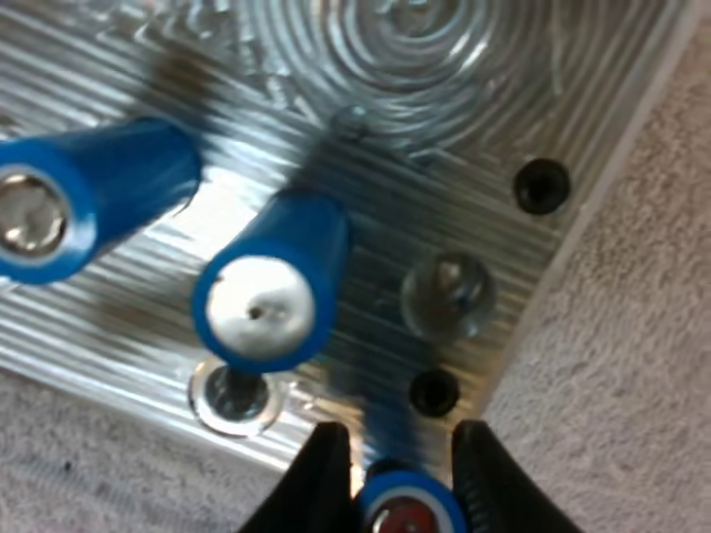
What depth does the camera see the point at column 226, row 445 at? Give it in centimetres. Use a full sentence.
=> In this image, the depth of the point at column 226, row 445 is roughly 14.3 centimetres.
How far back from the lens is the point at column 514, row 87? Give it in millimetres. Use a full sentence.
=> From the viewpoint of this photo, the point at column 514, row 87 is 123 millimetres away.
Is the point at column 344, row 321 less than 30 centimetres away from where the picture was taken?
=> yes
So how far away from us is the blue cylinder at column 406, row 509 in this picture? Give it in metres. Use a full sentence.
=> Looking through the camera, the blue cylinder at column 406, row 509 is about 0.098 metres away.
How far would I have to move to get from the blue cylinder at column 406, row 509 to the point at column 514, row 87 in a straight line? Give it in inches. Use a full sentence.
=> As the crow flies, the blue cylinder at column 406, row 509 to the point at column 514, row 87 is 3.0 inches.
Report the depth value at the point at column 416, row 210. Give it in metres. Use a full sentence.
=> Along the camera's viewing axis, the point at column 416, row 210 is 0.129 metres out.
